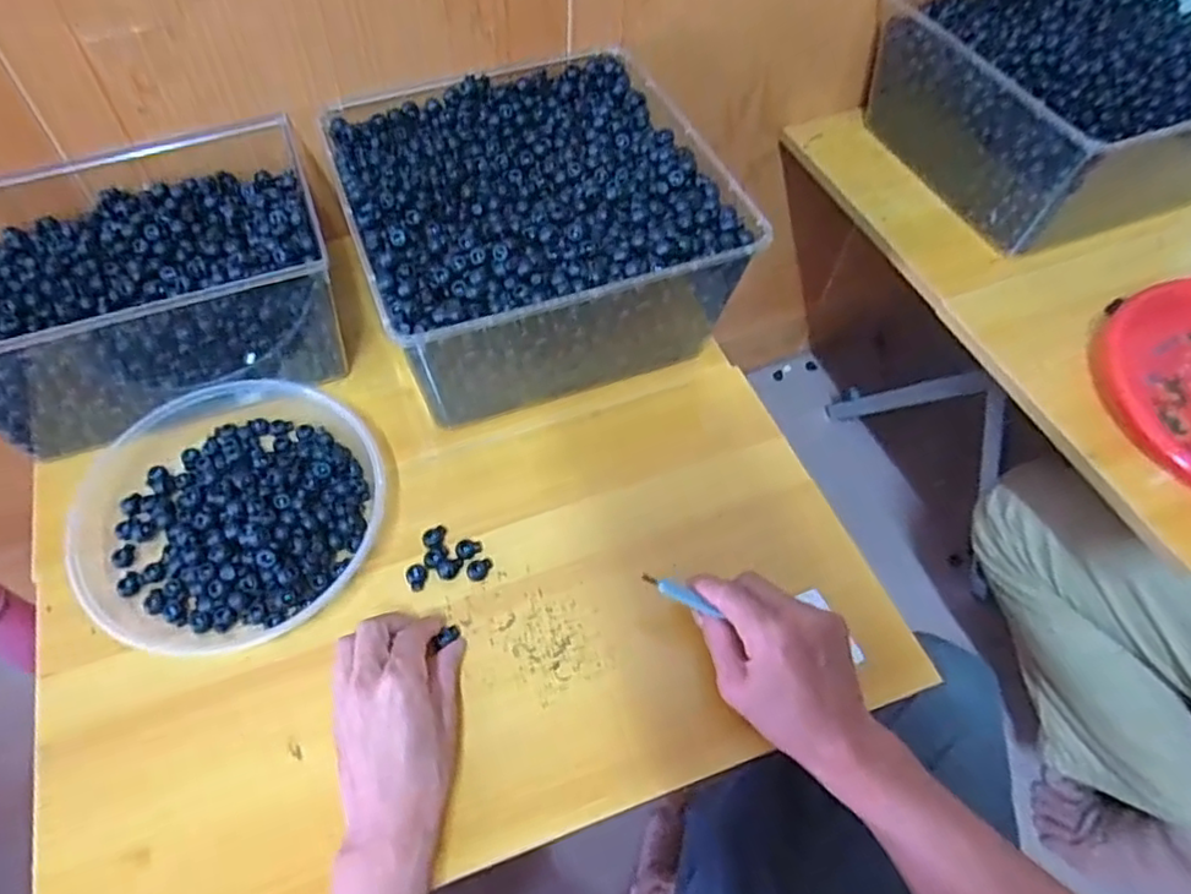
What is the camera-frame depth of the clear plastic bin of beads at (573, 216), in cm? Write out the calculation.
Opposite edges: (382, 325), (764, 216)
Real span parallel to the image plane ≈ 35.3 cm
Span in the image = sqrt((764 - 382)^2 + (325 - 216)^2) = 397 px
Focal length ≈ 740 px
Distance from the camera = focal length * real span / span in the image = 740 * 35.3 / 397 = 65.8 cm
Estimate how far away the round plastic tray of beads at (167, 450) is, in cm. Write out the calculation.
Opposite edges: (67, 516), (386, 516)
Real span parallel to the image plane ≈ 24.7 cm
Span in the image = 386 - 67 = 319 px
Distance from the camera = focal length * real span / span in the image = 740 * 24.7 / 319 = 57.3 cm
